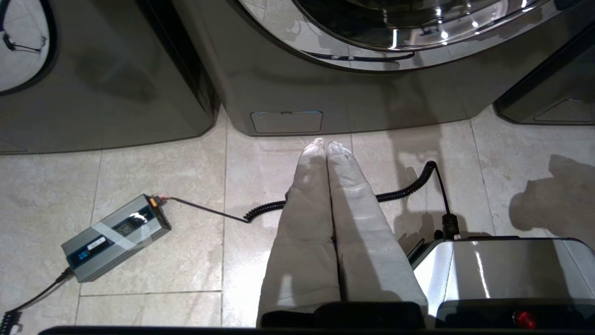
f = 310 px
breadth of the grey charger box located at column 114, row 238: 106 mm.
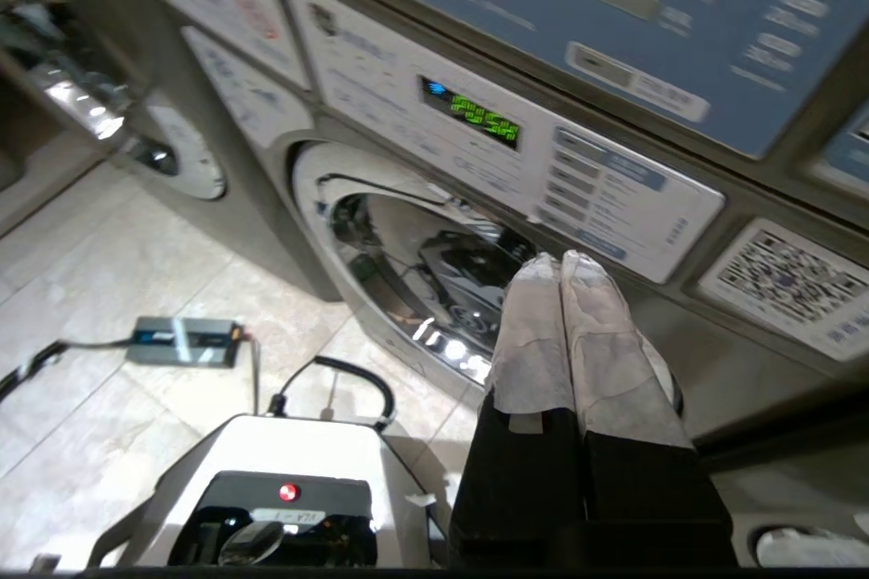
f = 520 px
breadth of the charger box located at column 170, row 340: 103 mm.
